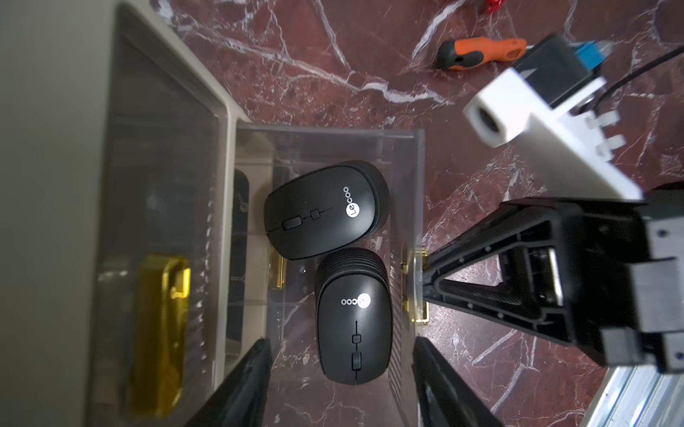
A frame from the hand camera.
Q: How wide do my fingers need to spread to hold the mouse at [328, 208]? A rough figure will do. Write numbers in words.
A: Six centimetres
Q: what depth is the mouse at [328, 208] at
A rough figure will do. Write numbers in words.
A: Seventeen centimetres
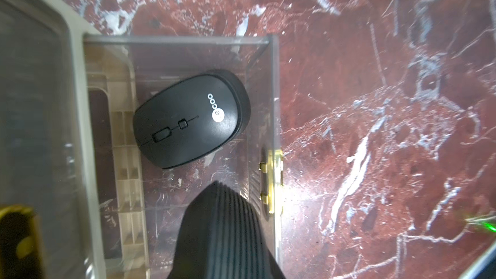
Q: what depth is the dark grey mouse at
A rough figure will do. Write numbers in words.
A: Fourteen centimetres
